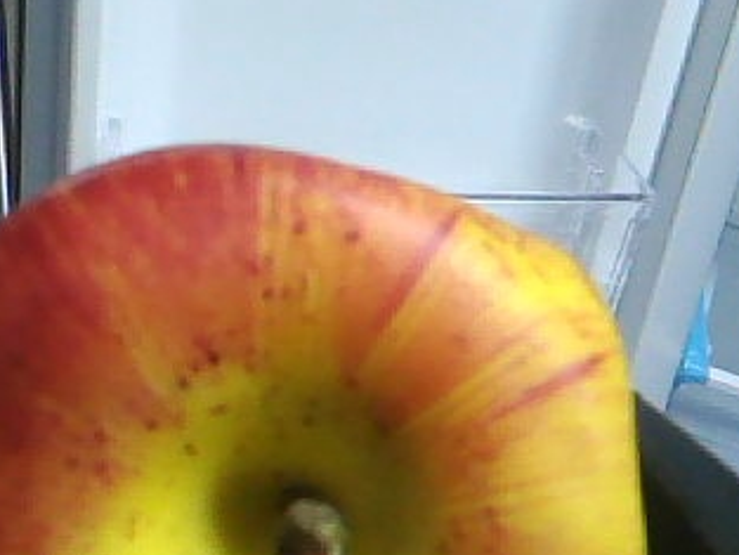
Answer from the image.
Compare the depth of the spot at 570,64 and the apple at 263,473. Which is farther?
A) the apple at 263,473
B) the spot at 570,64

B)

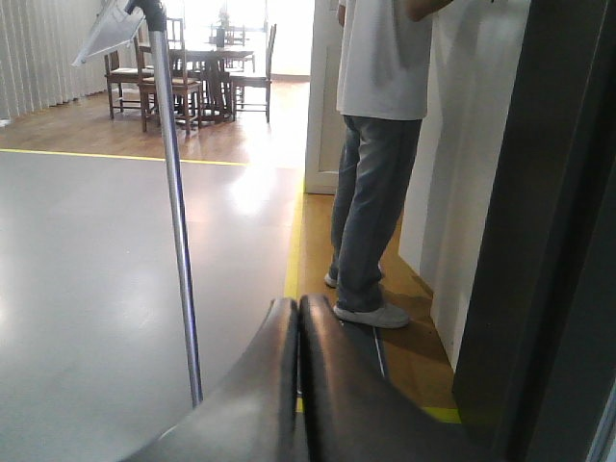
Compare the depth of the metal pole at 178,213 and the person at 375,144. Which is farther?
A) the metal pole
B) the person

B)

